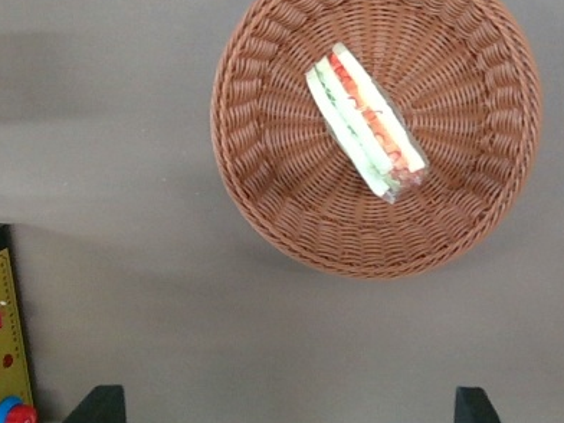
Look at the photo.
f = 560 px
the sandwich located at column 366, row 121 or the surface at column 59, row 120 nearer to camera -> Pretty sure it's the sandwich located at column 366, row 121.
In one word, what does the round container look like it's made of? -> Wicker
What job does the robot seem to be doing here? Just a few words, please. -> Picking or placing a sandwich
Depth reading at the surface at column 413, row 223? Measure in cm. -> 55.1 cm from the camera.
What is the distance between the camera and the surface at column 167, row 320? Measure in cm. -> 63.5 cm or so.
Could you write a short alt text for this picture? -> A wrapped sandwich lies in a round woven basket on a grey surface, with part of a yellow object at the left edge.
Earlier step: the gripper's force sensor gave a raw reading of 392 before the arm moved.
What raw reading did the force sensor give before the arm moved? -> The force sensor gave a raw reading of 392.
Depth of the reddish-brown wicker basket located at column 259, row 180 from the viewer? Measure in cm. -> The depth is 54.4 cm.
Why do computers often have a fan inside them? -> A fan moves air over the hot parts to keep them from overheating.
